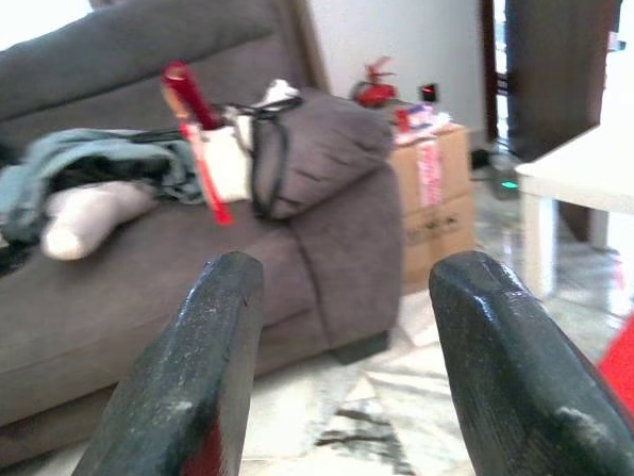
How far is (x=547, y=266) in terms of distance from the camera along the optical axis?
977 millimetres

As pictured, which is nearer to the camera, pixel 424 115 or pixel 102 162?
pixel 102 162

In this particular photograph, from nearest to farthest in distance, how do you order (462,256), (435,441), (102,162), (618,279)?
1. (462,256)
2. (435,441)
3. (102,162)
4. (618,279)

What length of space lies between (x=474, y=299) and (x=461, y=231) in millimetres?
1095

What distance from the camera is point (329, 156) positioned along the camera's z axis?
29.21 inches

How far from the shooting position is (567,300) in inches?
38.69

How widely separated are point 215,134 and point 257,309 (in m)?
0.80

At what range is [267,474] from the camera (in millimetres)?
808

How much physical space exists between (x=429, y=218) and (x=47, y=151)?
86.3cm

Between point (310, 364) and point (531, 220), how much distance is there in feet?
1.96

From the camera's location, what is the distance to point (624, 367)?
400 mm

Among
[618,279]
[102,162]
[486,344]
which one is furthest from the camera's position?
[618,279]

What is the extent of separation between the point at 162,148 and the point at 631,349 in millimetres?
855

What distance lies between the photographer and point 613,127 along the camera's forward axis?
977 millimetres

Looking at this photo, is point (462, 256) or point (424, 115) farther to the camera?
point (424, 115)

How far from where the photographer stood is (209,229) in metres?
0.82

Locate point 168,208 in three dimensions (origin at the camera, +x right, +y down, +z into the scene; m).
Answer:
(-0.317, -0.063, 0.920)

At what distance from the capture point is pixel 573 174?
83.9 cm

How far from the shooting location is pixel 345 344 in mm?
944

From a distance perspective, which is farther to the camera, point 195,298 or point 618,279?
point 618,279

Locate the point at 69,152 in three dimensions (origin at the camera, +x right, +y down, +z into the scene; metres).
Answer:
(-0.505, -0.174, 0.877)

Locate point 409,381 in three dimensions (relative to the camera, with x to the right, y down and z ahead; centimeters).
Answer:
(19.6, 30.7, 91.2)

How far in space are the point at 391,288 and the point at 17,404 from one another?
0.76m
